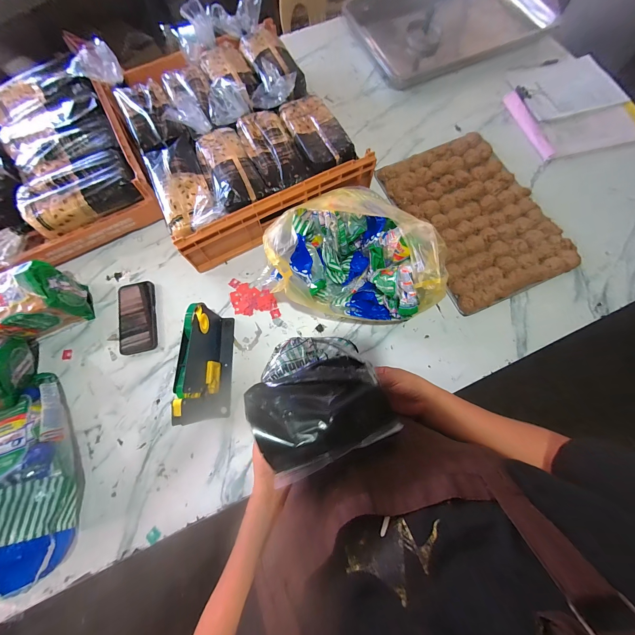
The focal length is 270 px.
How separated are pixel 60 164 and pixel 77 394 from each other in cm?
53.2

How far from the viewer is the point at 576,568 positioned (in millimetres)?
158

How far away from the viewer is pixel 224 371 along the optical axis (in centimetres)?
58.9

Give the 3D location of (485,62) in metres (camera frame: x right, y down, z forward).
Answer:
(0.515, -0.784, 0.822)

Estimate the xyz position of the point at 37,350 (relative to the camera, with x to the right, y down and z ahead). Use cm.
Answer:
(-61.3, 7.2, 58.6)

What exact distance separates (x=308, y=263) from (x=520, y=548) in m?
0.429

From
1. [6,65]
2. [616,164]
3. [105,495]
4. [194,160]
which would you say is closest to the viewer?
[105,495]

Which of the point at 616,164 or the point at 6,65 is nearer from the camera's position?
the point at 616,164

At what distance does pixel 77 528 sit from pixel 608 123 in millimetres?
1685

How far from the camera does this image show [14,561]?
42.3cm

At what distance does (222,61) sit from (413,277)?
0.758m

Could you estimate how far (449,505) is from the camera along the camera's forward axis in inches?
8.32

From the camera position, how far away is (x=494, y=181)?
0.703 meters

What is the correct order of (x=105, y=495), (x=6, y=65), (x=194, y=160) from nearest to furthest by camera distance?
(x=105, y=495), (x=194, y=160), (x=6, y=65)

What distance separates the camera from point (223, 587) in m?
0.313

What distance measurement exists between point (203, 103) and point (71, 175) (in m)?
0.347

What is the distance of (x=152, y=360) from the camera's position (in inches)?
23.61

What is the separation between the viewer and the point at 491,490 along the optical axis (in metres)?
0.211

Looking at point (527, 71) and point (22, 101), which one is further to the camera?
point (527, 71)

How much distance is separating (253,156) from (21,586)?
883 mm

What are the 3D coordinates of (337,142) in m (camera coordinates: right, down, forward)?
(0.045, -0.393, 0.601)

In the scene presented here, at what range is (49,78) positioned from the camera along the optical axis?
68.2 cm

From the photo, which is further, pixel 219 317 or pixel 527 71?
pixel 527 71
